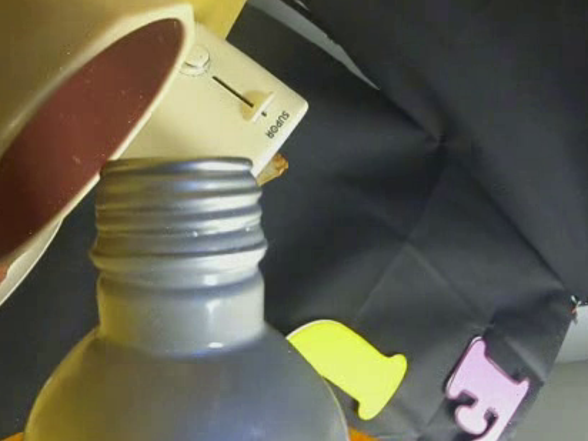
Input: Need depth of the surface at (368, 14) from the camera. Report lengths in cm.
Output: 94.3 cm.
Input: Need depth of the surface at (406, 117) from the camera. Report lengths in cm.
Output: 115.5 cm.
Input: Need depth of the surface at (276, 377) from the camera. Report lengths in cm.
Output: 8.0 cm.
Input: Need depth of the surface at (50, 431) from the camera. Report lengths in cm.
Output: 6.9 cm.
